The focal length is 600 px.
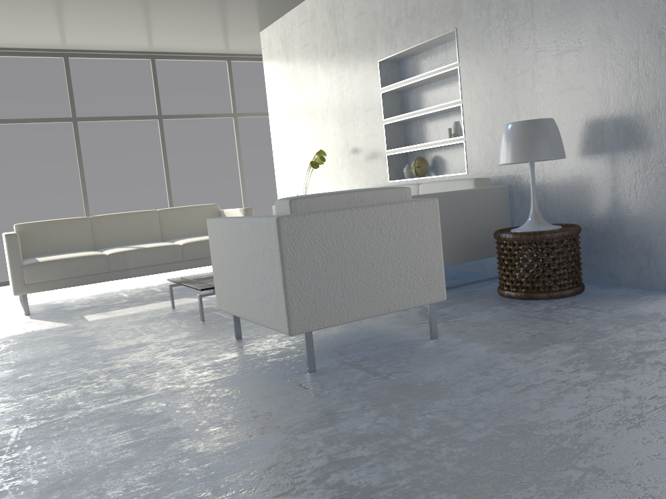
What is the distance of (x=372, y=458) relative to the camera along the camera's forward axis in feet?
4.85

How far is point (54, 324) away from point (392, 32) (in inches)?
127

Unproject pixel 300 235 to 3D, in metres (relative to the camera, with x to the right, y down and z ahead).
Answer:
(-0.12, -0.05, 2.17)

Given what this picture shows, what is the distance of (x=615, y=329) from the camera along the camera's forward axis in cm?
241

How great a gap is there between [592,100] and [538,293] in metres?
1.10

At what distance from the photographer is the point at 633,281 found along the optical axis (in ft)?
10.4

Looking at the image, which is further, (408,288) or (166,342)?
(166,342)

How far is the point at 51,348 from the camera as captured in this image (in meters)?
3.09

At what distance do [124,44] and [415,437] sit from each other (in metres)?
6.25

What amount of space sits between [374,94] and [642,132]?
239 centimetres

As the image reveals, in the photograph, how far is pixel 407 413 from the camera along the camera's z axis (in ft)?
5.74

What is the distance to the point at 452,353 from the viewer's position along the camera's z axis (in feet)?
7.56

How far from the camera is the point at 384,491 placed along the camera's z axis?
1.32 metres

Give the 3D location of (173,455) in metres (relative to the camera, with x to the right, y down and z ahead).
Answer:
(-0.43, 0.56, 1.61)

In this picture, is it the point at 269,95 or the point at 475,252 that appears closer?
the point at 475,252

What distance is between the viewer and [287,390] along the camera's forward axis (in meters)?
2.05

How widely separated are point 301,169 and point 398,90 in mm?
1707

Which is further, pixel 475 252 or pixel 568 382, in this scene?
pixel 475 252

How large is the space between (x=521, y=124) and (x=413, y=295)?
124cm

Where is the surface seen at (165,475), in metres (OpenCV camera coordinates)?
(-0.42, 0.57, 1.50)

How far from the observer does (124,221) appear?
5.12 m

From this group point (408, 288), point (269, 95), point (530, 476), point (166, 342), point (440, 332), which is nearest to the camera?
point (530, 476)

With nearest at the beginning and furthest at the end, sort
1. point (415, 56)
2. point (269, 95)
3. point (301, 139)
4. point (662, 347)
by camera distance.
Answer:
point (662, 347) → point (415, 56) → point (301, 139) → point (269, 95)
